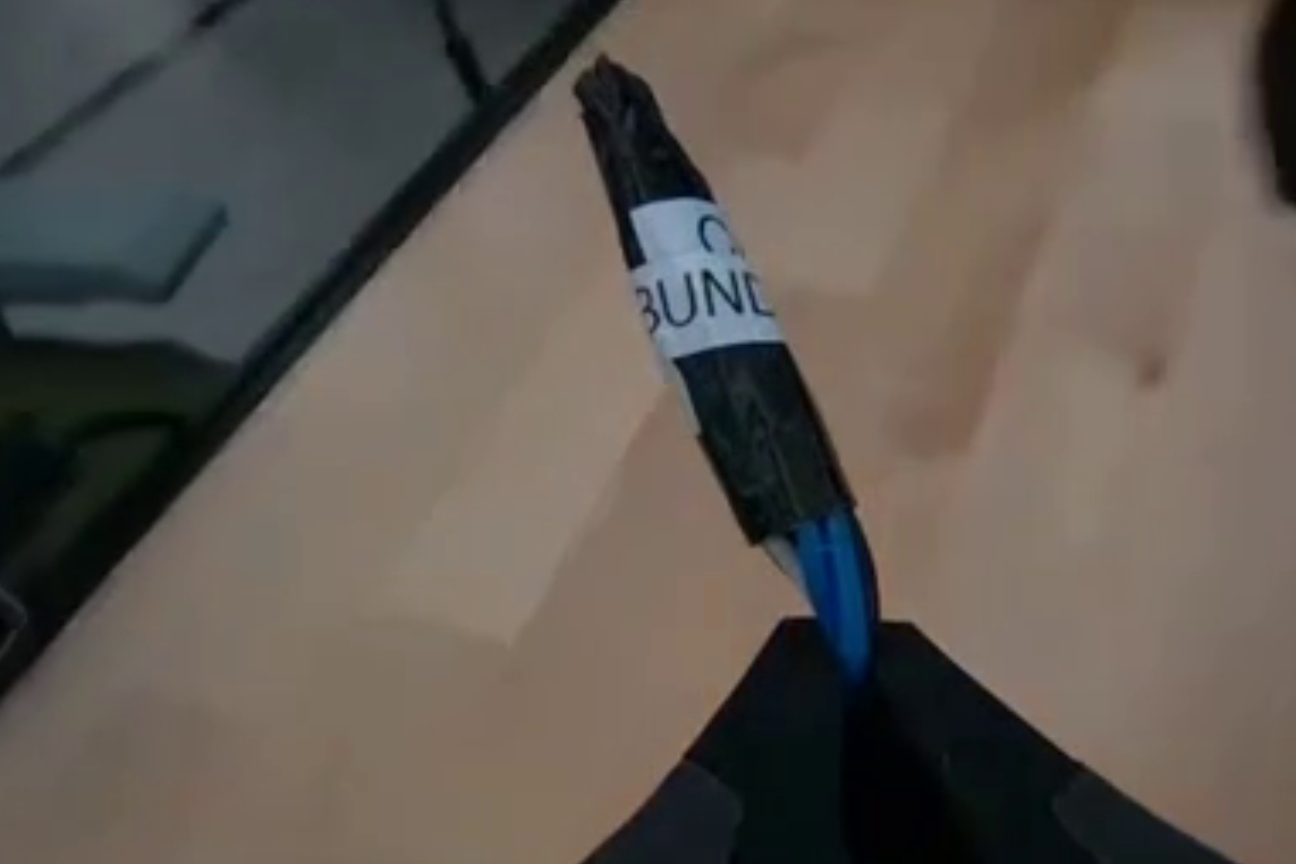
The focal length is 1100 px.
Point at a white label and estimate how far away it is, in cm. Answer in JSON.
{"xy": [699, 290], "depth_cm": 10.6}
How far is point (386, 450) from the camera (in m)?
0.307
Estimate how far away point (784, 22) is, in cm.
44.0
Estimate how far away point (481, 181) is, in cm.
39.4
